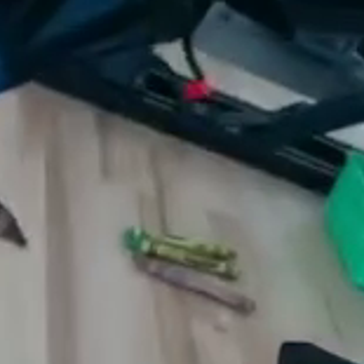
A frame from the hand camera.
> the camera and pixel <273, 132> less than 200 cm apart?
Yes
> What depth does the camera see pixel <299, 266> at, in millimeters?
603
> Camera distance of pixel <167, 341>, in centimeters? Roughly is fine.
46
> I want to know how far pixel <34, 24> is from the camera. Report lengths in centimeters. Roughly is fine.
17
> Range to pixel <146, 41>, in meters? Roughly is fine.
0.20
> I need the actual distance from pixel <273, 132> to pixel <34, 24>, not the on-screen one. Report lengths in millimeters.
510
